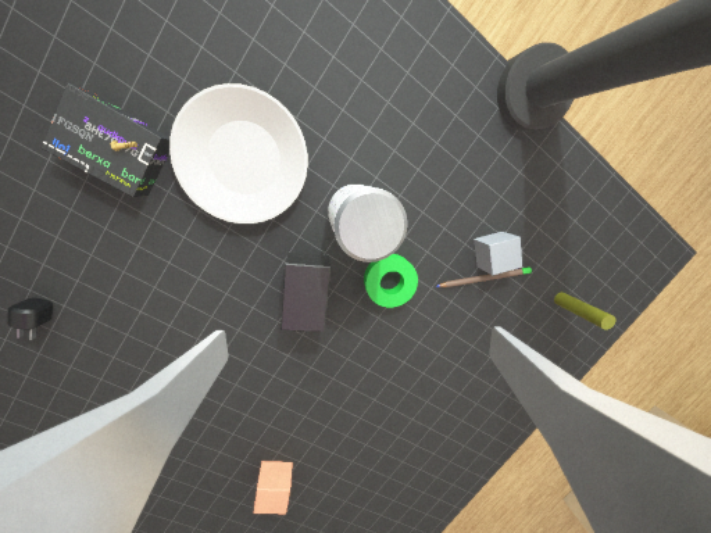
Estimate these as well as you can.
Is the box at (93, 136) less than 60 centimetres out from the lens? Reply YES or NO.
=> YES
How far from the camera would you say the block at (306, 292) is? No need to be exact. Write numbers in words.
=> thirty-five centimetres
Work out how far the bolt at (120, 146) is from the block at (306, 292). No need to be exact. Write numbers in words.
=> twenty-three centimetres
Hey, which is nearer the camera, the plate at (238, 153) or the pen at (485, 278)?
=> the plate
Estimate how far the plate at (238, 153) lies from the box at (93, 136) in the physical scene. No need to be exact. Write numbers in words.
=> thirteen centimetres
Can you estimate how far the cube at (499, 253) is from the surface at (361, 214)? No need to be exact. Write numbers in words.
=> twenty-one centimetres
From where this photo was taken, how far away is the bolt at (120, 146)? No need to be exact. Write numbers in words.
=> thirty centimetres
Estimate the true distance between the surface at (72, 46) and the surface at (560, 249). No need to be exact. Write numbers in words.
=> sixty-two centimetres
